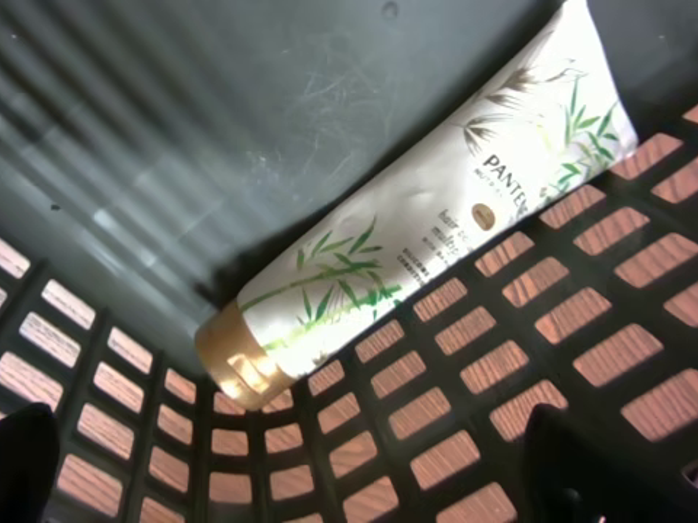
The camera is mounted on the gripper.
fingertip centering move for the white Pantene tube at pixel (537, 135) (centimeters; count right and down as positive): +10.1, -3.6
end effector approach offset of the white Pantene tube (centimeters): 11.8
